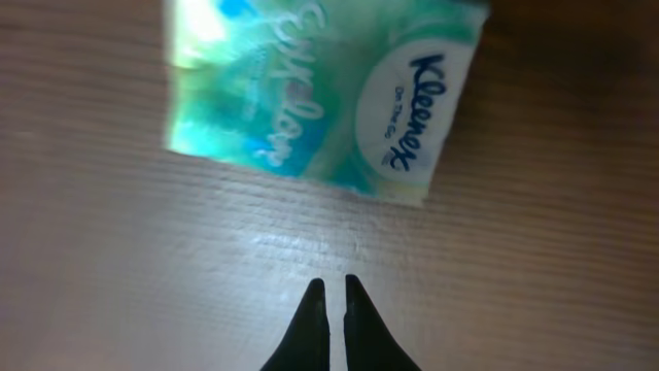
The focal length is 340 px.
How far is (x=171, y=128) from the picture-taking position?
11.9 centimetres

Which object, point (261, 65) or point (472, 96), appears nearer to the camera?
point (261, 65)

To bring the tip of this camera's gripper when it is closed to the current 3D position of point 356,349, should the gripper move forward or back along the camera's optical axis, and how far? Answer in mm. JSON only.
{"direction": "back", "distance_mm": 36}

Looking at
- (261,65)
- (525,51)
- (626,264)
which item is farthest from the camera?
(626,264)

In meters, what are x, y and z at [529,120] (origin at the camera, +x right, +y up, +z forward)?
(0.068, 0.022, 0.112)

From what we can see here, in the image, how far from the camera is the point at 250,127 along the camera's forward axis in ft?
0.274

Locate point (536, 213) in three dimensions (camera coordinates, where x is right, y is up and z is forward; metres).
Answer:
(0.078, -0.011, 0.122)

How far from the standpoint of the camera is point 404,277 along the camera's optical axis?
0.441ft

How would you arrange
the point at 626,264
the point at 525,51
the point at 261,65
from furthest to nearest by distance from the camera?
the point at 626,264, the point at 525,51, the point at 261,65

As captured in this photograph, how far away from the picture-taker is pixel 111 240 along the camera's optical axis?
0.447 feet

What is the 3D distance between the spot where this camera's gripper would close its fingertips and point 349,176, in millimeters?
38

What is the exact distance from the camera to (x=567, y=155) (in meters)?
0.115

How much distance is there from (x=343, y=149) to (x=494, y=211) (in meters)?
0.073

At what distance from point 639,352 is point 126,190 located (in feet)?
0.726

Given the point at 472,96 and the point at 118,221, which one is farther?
the point at 118,221

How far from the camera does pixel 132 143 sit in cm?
12.2

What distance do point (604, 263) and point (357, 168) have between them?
113 millimetres

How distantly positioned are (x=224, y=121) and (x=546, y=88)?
0.101m

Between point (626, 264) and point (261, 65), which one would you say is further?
point (626, 264)

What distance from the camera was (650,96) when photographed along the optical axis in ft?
0.352

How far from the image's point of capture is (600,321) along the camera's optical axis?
13.6cm

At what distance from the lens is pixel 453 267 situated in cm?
13.2

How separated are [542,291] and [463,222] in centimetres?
4.6

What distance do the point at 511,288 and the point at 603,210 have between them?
0.144 ft

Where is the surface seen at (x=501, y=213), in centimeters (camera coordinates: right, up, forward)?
(6.5, -1.1, 12.3)

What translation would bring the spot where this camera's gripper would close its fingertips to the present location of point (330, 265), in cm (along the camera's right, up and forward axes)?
(0.2, 0.2, 3.9)

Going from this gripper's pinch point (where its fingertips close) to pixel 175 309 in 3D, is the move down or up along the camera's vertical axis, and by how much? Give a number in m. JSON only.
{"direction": "down", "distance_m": 0.020}
